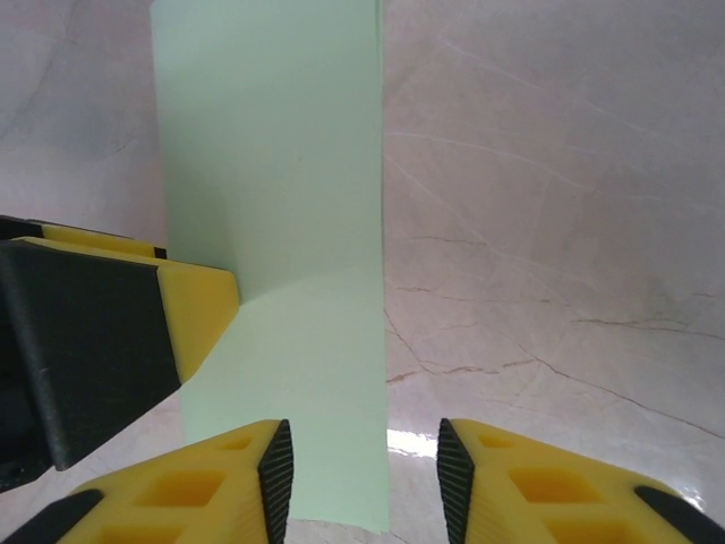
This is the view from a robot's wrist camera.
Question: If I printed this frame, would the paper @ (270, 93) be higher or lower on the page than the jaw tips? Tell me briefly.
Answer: The paper @ (270, 93) is higher in the frame.

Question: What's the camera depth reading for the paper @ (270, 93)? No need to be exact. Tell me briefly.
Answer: About 17 centimetres.

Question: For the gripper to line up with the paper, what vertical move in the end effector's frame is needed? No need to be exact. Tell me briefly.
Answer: Just 6 centimetres up.

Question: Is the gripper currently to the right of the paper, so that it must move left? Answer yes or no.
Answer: Yes.

